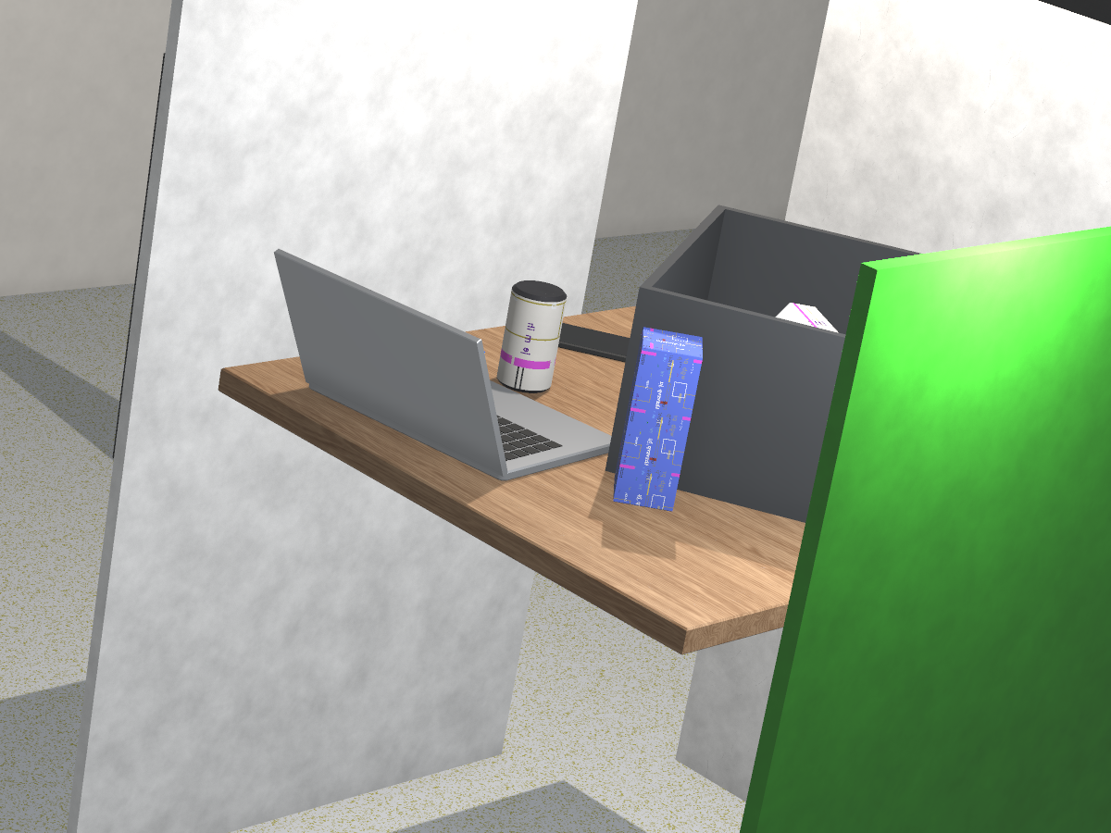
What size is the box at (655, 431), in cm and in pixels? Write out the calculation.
Actual size ≈ 19.3 cm
Opposite edges: (641, 505), (674, 333)
Apparent size = √((674 - 641)² + (505 - 333)²) = 175 px
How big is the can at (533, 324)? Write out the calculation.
Actual size ≈ 13.3 cm
Opposite edges: (522, 392), (541, 281)
Apparent size = √((541 - 522)² + (392 - 281)²) = 113 px
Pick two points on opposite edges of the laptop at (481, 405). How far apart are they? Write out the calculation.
Actual size ≈ 37.7 cm
Opposite edges: (289, 312), (590, 458)
Apparent size = √((590 - 289)² + (458 - 312)²) = 335 px
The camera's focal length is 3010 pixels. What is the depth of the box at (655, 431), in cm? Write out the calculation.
Depth = focal length × actual size / apparent size = 3010 × 19.3 / 175 = 332.0 cm
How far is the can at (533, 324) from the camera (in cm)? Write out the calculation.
Depth = focal length × actual size / apparent size = 3010 × 13.3 / 113 = 354.3 cm
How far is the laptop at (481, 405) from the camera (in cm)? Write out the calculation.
Depth = focal length × actual size / apparent size = 3010 × 37.7 / 335 = 338.7 cm
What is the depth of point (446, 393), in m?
3.273
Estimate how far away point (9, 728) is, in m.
4.172
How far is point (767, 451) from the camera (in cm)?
332.5
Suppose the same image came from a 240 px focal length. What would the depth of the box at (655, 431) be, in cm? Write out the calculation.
Depth = focal length × actual size / apparent size = 240 × 19.3 / 175 = 26.5 cm
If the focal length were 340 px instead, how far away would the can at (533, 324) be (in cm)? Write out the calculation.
Depth = focal length × actual size / apparent size = 340 × 13.3 / 113 = 40.0 cm
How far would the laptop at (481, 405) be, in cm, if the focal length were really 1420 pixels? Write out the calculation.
Depth = focal length × actual size / apparent size = 1420 × 37.7 / 335 = 159.8 cm
